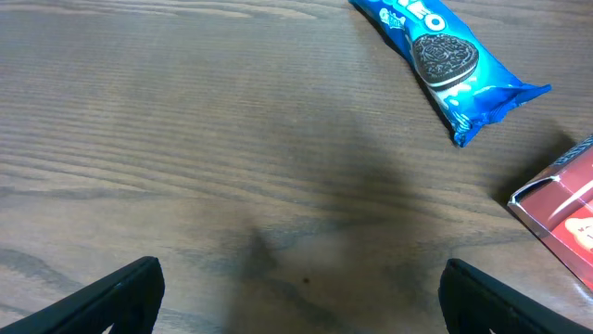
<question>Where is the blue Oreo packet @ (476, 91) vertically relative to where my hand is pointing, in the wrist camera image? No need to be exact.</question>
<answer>Up 3 centimeters</answer>
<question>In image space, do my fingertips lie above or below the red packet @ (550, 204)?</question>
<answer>Below</answer>
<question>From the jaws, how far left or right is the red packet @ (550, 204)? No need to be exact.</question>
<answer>Right 12 centimeters</answer>
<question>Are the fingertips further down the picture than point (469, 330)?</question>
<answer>No</answer>
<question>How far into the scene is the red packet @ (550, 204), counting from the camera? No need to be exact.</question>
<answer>Roughly 15 centimeters</answer>
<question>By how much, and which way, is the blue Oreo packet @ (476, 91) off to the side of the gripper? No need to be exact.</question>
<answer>Right 11 centimeters</answer>
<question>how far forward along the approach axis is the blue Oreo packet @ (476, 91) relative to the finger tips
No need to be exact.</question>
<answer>Roughly 11 centimeters</answer>
